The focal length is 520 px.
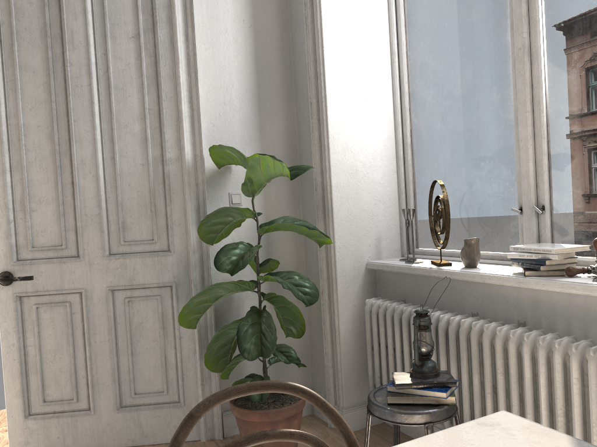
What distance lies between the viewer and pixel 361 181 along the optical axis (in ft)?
9.67

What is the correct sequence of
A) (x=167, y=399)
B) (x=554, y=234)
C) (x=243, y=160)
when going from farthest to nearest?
(x=167, y=399) → (x=243, y=160) → (x=554, y=234)

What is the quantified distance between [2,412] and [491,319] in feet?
10.7

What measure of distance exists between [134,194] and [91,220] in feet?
0.88

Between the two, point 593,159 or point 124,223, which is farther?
point 124,223

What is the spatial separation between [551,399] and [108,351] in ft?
7.19

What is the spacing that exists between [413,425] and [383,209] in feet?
4.77

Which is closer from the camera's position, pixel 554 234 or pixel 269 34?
pixel 554 234

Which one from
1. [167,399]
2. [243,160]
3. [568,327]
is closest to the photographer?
[568,327]

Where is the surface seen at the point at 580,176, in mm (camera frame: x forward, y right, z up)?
(2107, 1151, 209)

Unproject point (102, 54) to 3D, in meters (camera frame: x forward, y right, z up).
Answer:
(2.82, -1.07, 0.95)

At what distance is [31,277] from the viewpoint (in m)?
2.73

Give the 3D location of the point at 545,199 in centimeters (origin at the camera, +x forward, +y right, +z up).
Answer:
(224, 107, 12)

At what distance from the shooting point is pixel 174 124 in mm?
2844

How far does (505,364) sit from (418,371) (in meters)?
0.37

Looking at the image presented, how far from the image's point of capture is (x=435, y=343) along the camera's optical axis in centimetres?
235

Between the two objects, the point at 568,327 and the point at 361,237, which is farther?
the point at 361,237

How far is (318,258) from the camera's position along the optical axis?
295 centimetres

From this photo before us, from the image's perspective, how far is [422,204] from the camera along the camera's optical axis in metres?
2.96

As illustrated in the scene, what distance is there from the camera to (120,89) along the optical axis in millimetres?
2838

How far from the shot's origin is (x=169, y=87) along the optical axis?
112 inches

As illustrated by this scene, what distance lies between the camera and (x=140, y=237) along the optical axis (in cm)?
287

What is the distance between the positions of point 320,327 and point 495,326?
121 centimetres
